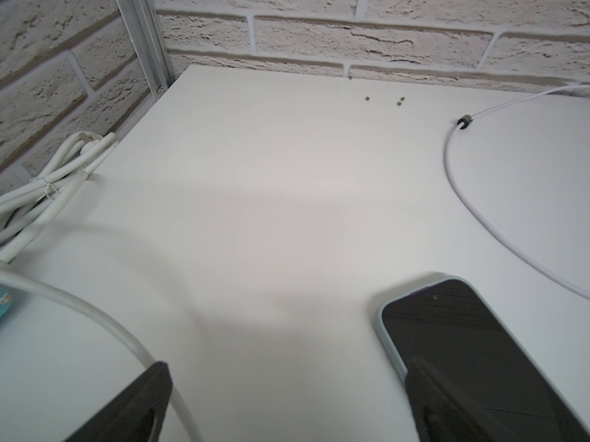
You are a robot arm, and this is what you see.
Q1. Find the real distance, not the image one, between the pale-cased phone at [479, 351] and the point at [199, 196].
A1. ~23.7 centimetres

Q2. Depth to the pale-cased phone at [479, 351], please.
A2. About 14.9 centimetres from the camera.

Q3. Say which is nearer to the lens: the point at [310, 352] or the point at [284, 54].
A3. That's the point at [310, 352].

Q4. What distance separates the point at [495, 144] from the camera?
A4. Roughly 29.3 centimetres from the viewpoint.

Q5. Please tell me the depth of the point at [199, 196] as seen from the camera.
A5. Somewhere near 23.2 centimetres.

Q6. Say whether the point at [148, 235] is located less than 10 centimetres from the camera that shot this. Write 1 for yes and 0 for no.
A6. 0

